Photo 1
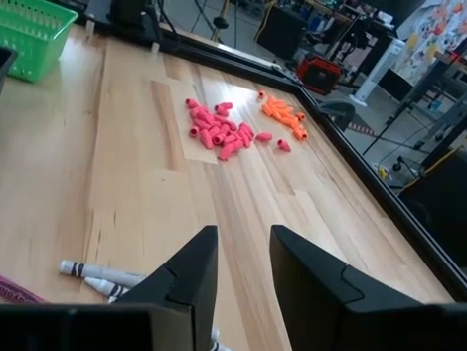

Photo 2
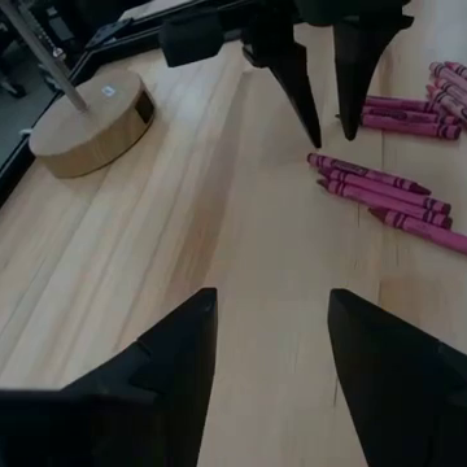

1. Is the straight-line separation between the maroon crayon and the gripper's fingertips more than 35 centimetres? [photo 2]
no
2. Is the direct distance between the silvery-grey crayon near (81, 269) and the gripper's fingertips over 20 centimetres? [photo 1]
no
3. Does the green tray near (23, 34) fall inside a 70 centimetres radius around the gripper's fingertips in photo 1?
yes
